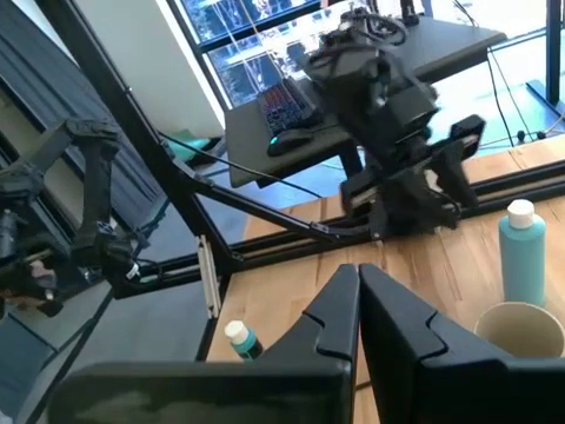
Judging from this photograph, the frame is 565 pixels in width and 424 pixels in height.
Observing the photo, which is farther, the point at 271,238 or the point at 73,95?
the point at 73,95

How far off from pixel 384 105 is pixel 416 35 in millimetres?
911

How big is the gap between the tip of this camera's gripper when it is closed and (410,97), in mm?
305

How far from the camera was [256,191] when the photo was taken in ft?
3.258

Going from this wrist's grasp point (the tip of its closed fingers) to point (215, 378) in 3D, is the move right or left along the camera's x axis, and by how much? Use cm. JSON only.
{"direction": "left", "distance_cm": 2.9}

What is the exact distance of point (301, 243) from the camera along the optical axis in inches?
29.92

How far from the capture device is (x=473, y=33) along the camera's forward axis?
3.122 ft

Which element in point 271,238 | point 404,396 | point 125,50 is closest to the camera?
point 404,396

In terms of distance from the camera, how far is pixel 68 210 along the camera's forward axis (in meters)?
2.690

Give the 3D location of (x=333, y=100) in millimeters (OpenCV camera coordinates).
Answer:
(56, -118, 403)

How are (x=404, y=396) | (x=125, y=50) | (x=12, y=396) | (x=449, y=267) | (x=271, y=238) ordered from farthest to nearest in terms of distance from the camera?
(x=125, y=50), (x=12, y=396), (x=271, y=238), (x=449, y=267), (x=404, y=396)

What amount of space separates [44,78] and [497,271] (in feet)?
9.566

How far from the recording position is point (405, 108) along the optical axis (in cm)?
36.2

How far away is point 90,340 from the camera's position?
219.7cm

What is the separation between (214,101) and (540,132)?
271.4 cm

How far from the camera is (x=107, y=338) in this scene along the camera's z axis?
2.149m

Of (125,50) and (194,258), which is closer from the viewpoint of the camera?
(194,258)

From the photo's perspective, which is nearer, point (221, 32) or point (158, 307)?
point (158, 307)

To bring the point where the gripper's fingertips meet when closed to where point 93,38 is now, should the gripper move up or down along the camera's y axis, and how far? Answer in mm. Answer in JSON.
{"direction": "up", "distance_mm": 257}

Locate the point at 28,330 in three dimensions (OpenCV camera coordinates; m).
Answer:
(-1.320, 0.622, 2.155)

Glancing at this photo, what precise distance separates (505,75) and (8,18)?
134.26 inches

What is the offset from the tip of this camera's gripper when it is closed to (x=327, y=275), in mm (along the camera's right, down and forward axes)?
(60, 94, 574)

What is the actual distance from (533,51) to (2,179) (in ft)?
11.802

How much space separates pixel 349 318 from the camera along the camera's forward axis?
70 mm

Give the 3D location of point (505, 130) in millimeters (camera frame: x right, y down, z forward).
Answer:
(1381, -508, 2211)

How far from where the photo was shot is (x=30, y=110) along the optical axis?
7.841 feet

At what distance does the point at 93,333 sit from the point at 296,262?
1920mm
